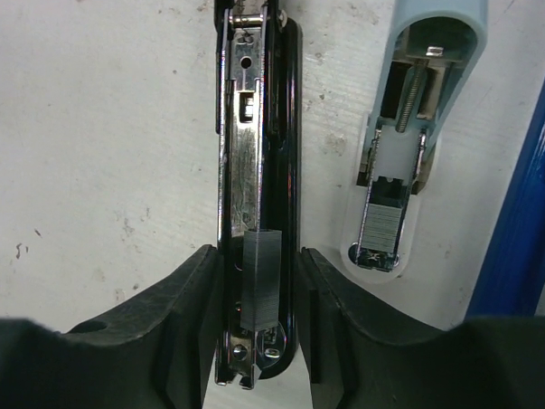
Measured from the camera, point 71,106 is 185 mm away.
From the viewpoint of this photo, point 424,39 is 93 mm away.
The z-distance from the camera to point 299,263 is 133 mm.
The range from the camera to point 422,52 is 95 mm.
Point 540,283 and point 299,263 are 83 mm apart.
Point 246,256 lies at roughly 139 mm from the camera.
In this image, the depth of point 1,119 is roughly 194 mm.
